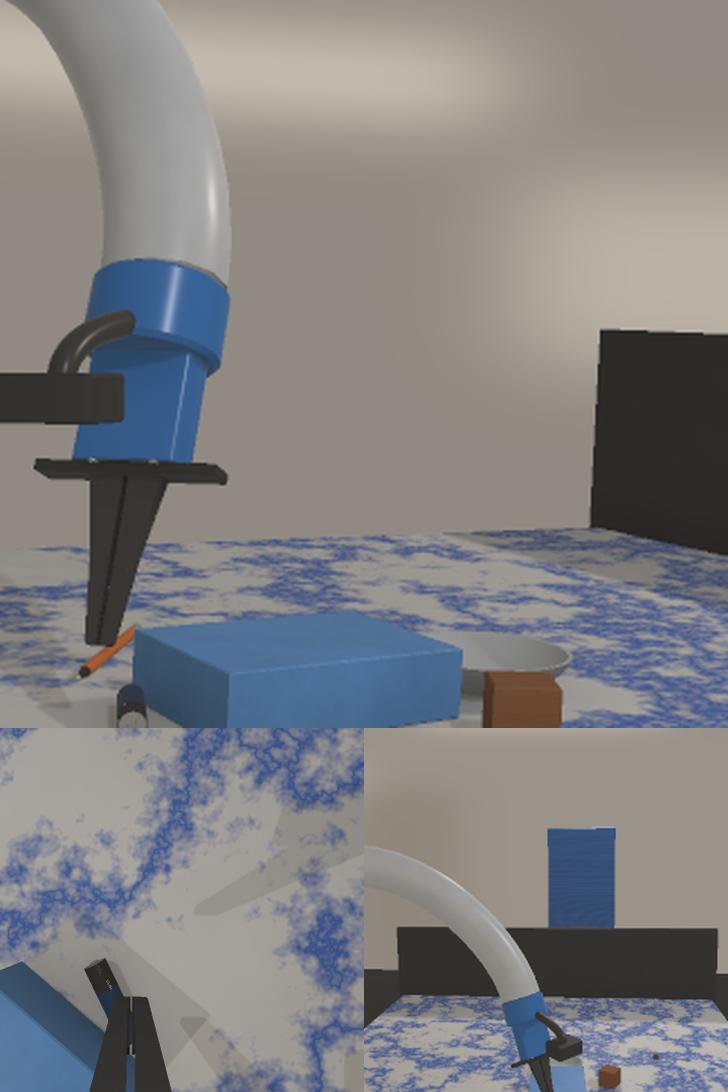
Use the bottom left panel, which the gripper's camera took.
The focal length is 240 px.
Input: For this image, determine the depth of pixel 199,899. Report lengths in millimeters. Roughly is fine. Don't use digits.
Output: one hundred fifty-four millimetres
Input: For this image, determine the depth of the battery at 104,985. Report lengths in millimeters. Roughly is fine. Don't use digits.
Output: one hundred twenty-nine millimetres
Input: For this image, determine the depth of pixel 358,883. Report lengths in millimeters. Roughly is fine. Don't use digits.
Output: one hundred seventy millimetres
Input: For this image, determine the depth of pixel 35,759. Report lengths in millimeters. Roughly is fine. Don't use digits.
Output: one hundred thirty-seven millimetres
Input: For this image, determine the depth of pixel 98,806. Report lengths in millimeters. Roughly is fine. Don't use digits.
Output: one hundred forty-four millimetres
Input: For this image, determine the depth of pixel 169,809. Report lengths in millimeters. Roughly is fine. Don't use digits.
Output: one hundred fifty-one millimetres
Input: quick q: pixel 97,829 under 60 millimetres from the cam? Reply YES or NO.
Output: NO
